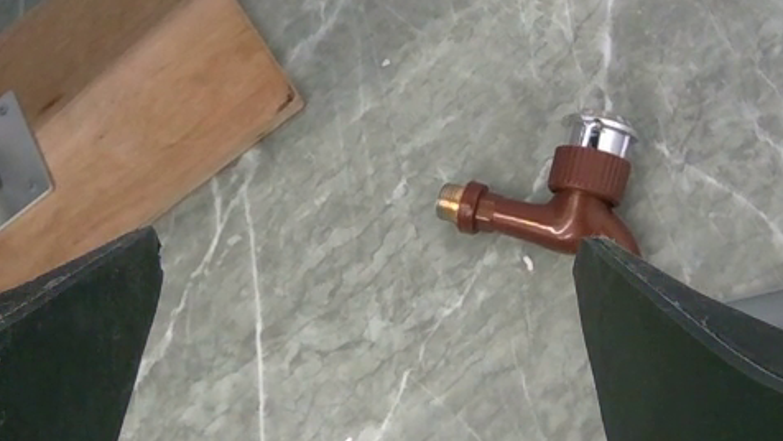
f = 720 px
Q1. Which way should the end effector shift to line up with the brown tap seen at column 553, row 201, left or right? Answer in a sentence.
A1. I'd say right.

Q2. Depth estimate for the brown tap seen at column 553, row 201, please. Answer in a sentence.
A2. It's 35.6 cm away.

